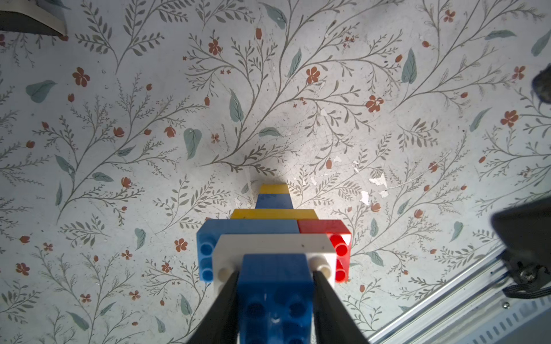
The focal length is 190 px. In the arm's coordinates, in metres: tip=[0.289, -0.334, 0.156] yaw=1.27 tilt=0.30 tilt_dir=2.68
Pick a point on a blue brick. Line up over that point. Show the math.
Blue brick: at (274, 283)
Spot straight below the gripper: (274, 281)
Error right in the image ≈ -0.001 m
Error up in the image ≈ 0.013 m
Image right, in the arm's axes = (cos(yaw), sin(yaw)) = (cos(1.27), sin(1.27)) = (0.296, 0.955)
Image up, in the arm's axes = (-sin(yaw), cos(yaw)) = (-0.955, 0.296)
Move = error right · image right + error up · image up = -0.001 · (0.296, 0.955) + 0.013 · (-0.955, 0.296) = (-0.013, 0.003) m
Target = tip + move = (0.289, -0.334) + (-0.013, 0.003) = (0.276, -0.331) m
Distance to move = √((-0.013)² + 0.003²) = 0.013 m
Lined up before moving (within 0.02 m)? 0.013 < 0.02, so yes
